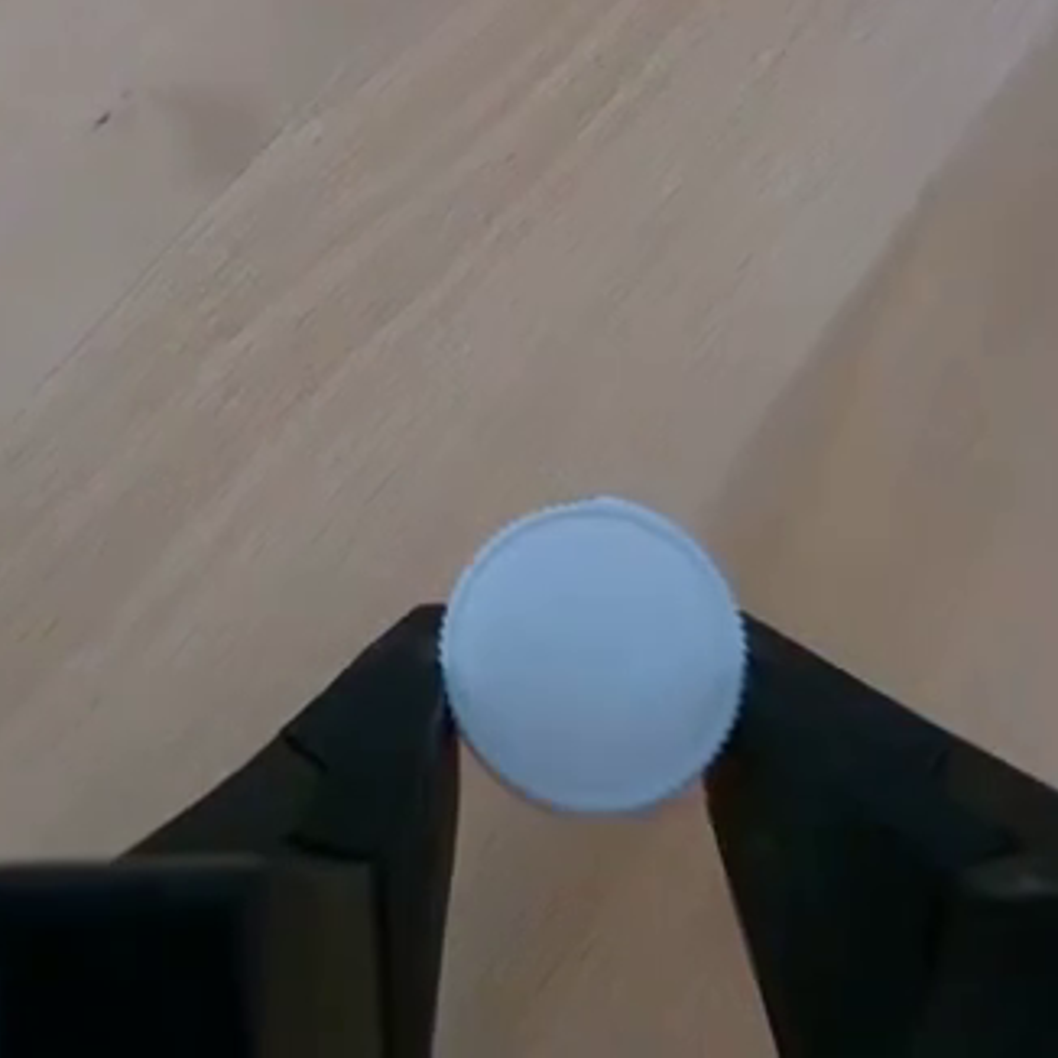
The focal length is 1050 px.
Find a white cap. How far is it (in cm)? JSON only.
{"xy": [592, 647], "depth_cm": 9.0}
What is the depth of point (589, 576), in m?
0.092
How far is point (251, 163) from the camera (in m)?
0.161
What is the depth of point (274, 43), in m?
0.212
